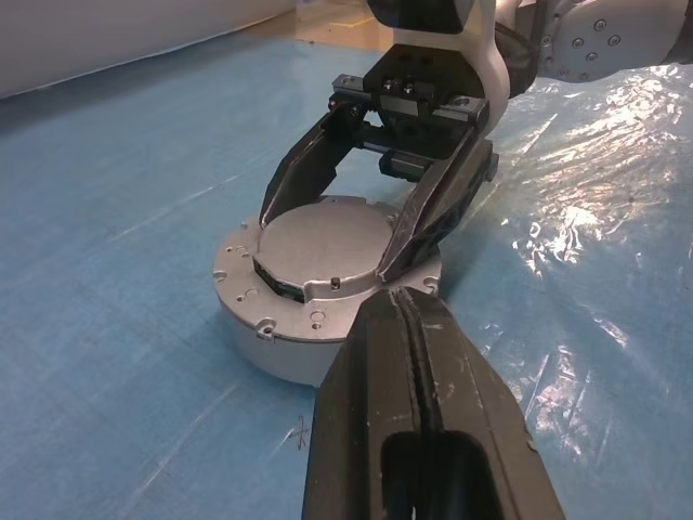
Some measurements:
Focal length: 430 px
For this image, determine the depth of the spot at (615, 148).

Looks like 32.4 cm.

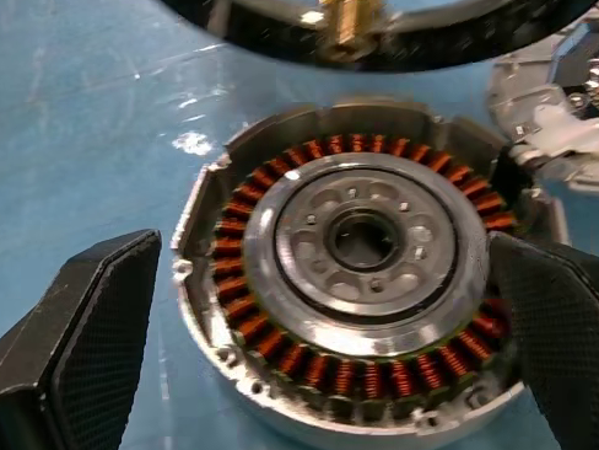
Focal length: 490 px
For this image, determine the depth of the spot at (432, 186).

Looks like 13.1 cm.

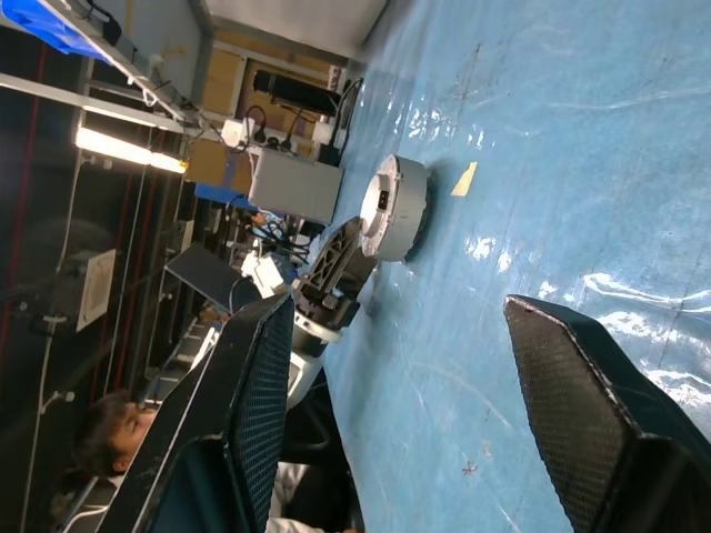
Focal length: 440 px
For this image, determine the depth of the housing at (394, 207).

Looks like 33.2 cm.

